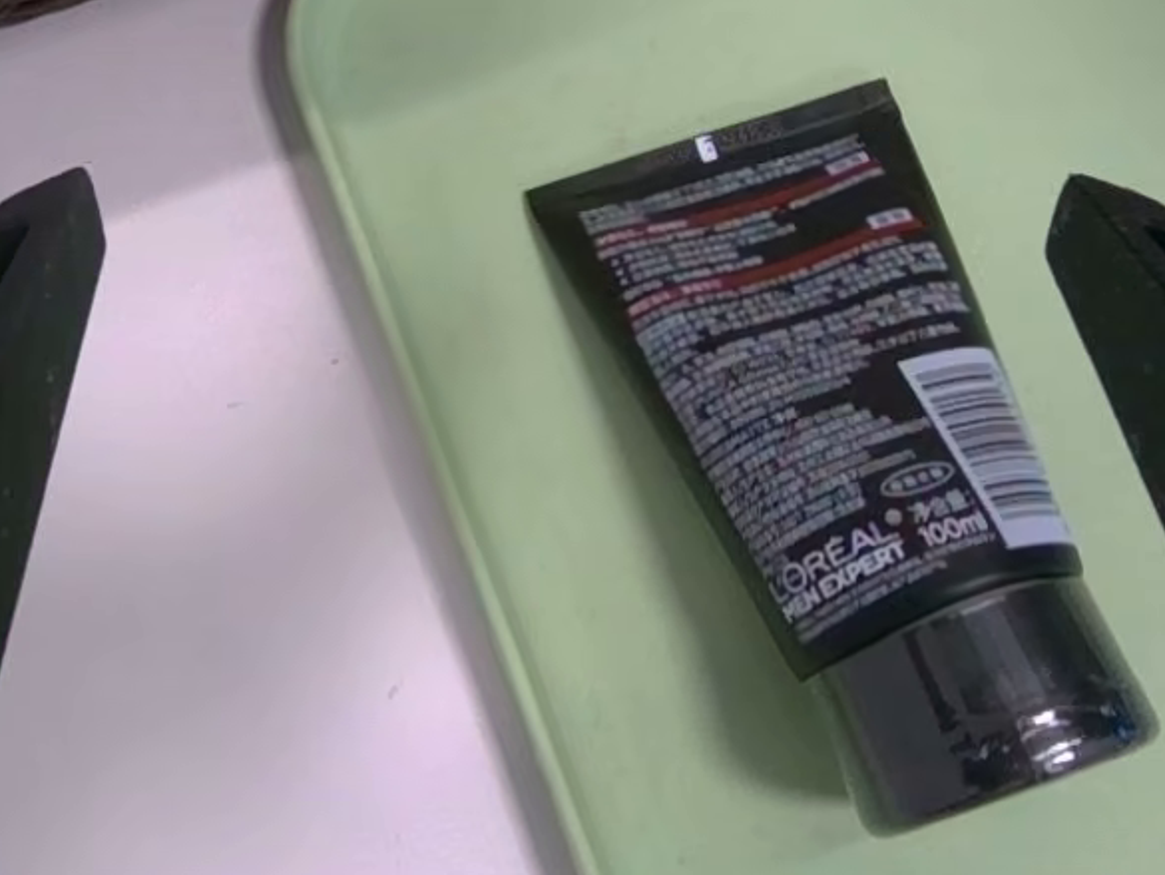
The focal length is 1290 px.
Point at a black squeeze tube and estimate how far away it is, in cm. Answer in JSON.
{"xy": [755, 246], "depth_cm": 24.2}
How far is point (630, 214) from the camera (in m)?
0.25
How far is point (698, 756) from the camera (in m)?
0.23
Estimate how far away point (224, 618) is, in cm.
23.8
